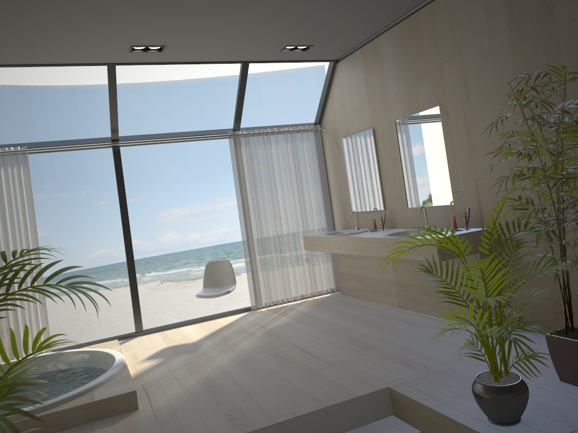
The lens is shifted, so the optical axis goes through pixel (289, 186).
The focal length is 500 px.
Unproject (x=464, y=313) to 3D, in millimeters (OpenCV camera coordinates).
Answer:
(818, 595, 2333)

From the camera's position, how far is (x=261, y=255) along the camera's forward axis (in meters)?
5.86

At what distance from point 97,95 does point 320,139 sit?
36.4 feet

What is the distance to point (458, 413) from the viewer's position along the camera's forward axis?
2566 millimetres

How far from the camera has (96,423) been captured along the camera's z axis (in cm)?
310

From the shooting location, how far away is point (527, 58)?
3455mm

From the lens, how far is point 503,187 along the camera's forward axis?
12.4 feet

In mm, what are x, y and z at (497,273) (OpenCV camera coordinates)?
(1033, 430, 2476)

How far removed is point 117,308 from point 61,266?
6.62 feet

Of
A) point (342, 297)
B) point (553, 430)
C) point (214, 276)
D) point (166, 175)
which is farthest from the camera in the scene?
point (166, 175)

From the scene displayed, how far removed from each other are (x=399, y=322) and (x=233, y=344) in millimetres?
1503

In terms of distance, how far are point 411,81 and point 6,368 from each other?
438 centimetres

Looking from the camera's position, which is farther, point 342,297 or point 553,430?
point 342,297

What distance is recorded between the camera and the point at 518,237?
2485 millimetres

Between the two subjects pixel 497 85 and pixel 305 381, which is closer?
pixel 305 381

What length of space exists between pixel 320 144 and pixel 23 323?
12.3ft

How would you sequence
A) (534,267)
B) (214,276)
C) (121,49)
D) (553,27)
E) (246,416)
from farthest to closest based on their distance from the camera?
1. (214,276)
2. (121,49)
3. (534,267)
4. (553,27)
5. (246,416)

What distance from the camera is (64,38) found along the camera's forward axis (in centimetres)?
403

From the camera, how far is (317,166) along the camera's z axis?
6196 mm

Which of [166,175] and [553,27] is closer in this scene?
[553,27]

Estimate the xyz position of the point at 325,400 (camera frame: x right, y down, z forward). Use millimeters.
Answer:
(219, 1270, 2962)

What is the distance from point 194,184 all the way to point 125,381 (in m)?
12.6

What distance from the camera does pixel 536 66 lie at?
11.1 feet
